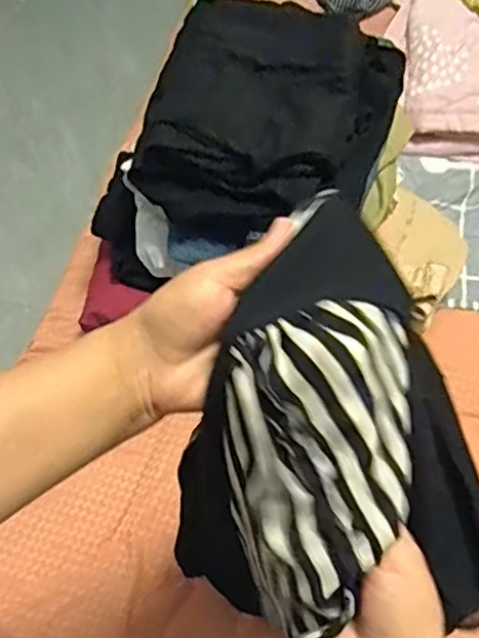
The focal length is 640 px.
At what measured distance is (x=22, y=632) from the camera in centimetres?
73.4

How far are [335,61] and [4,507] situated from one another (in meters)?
0.64

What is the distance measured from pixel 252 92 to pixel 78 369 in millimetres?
530

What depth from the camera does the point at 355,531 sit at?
305mm

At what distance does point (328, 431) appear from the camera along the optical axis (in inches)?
12.32

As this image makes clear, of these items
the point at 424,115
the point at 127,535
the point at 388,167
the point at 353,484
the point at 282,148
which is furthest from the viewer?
the point at 424,115

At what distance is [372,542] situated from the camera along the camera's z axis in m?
0.31

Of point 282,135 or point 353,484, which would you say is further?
point 282,135

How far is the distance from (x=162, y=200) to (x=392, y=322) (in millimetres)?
486

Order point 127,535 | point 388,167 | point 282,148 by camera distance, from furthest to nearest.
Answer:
point 388,167
point 127,535
point 282,148

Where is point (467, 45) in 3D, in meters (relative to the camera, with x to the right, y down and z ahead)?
(0.377, -0.445, 1.193)

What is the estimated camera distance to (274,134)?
755mm

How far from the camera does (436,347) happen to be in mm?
1003

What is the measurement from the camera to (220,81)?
2.634 feet

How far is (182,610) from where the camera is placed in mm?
773

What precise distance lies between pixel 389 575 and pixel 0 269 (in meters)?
1.53

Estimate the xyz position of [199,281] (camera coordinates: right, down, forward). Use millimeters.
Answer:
(-22, -19, 353)

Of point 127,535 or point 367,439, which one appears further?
point 127,535

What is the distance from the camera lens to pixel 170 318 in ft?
1.15

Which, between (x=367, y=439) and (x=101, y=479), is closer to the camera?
(x=367, y=439)

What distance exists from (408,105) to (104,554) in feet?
2.89

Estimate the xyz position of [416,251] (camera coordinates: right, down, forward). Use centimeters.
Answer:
(25.8, -9.2, 98.5)

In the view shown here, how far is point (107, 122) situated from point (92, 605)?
1.56 m
